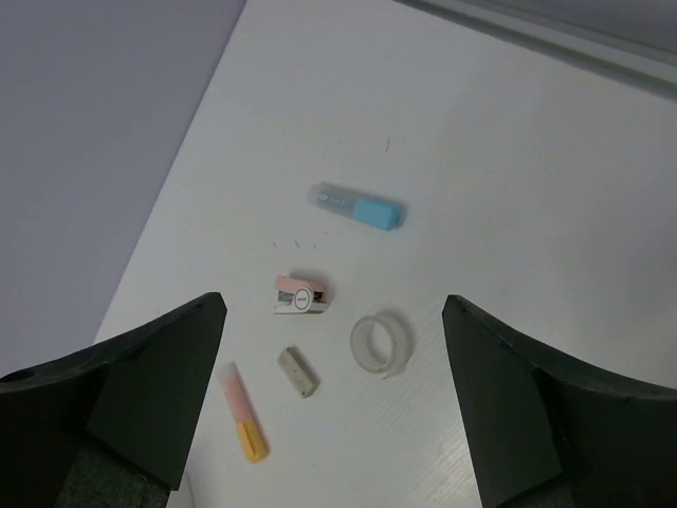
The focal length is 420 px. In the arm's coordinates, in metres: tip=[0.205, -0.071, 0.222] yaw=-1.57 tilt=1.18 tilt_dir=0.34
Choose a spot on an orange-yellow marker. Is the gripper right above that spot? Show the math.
Orange-yellow marker: pixel (255, 449)
Where the gripper would land: (522, 318)
Gap right in the image ≈ -0.288 m
Gap up in the image ≈ -0.138 m
Image right, in the arm's axes = (cos(yaw), sin(yaw)) = (cos(-1.57), sin(-1.57)) = (0.001, -1.000)
Image up, in the arm's axes = (-sin(yaw), cos(yaw)) = (1.000, 0.001)
Move = gap right · image right + gap up · image up = -0.288 · (0.001, -1.000) + (-0.138) · (1.000, 0.001) = (-0.138, 0.288) m
Goal = tip + move = (0.205, -0.071) + (-0.138, 0.288) = (0.067, 0.217) m
Distance to move = √((-0.138)² + 0.288²) = 0.319 m
Lined up (within 0.02 m)? 0.319 ≥ 0.02, so no
